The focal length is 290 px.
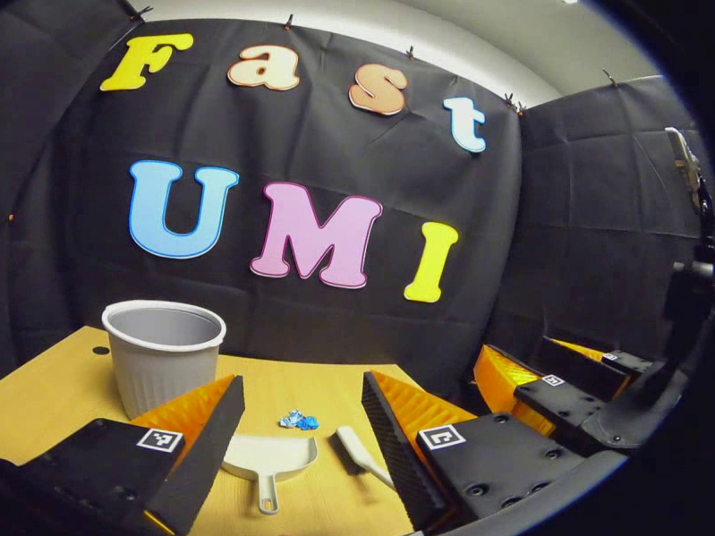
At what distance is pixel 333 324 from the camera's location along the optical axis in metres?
0.716

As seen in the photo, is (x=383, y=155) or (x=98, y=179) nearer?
(x=98, y=179)

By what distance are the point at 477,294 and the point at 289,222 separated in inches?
25.74

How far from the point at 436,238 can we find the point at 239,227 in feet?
1.753

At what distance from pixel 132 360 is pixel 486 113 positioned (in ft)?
4.158

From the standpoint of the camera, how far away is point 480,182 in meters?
0.858

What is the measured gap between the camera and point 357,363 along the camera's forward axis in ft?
2.531

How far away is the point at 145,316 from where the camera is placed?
355 millimetres

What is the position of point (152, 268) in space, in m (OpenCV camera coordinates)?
(-0.459, 0.007, 0.528)

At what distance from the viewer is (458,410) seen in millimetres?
97

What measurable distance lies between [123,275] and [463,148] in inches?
41.32

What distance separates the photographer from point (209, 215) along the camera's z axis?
56.3cm

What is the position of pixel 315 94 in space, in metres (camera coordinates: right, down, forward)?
(-0.085, -0.513, 0.615)

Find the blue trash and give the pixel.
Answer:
(298, 420)

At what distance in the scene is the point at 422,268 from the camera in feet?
2.604

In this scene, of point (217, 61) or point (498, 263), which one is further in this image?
point (498, 263)

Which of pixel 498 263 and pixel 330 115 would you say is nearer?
pixel 330 115

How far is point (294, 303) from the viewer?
670mm
